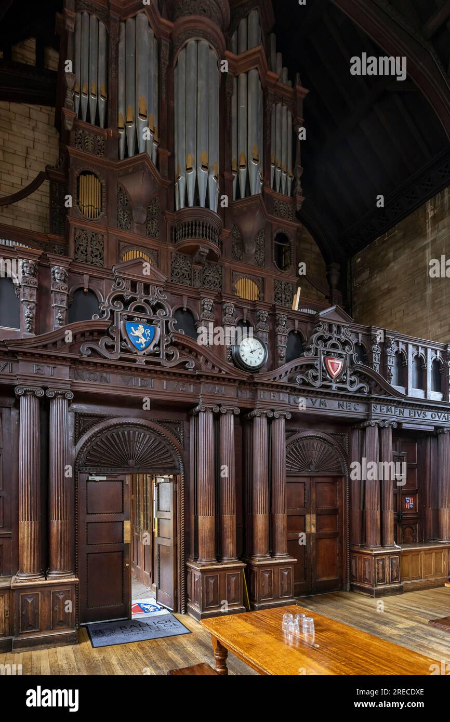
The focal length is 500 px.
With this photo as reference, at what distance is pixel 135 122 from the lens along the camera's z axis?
321 inches

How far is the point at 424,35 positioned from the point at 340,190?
3847 millimetres

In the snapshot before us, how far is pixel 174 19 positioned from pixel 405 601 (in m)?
11.2

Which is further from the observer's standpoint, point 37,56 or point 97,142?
point 37,56

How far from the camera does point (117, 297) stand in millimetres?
7039

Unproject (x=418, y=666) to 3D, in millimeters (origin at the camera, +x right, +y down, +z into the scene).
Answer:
(1386, 2190, 3572)

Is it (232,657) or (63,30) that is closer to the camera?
(232,657)

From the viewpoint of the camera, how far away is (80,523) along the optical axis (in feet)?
22.6

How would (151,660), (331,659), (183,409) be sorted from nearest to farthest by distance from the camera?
(331,659), (151,660), (183,409)

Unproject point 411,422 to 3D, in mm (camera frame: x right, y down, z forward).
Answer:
(3671, 1213, 9828)

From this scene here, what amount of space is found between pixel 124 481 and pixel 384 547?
4.96 meters

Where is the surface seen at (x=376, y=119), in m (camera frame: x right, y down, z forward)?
(3.55, -5.68, 11.70)

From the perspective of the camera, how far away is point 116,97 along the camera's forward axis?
8266 mm

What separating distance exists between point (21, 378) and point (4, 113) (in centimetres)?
606

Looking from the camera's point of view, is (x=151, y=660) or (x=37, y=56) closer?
(x=151, y=660)

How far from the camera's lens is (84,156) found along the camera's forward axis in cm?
796

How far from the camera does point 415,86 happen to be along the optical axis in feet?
34.4

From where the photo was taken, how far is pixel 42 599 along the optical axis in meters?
5.96

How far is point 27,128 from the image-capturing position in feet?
31.3

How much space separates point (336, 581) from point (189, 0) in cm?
1082

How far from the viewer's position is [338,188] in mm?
13172

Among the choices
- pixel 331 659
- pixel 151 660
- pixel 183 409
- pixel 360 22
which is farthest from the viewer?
pixel 360 22

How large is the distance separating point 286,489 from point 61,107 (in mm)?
7649
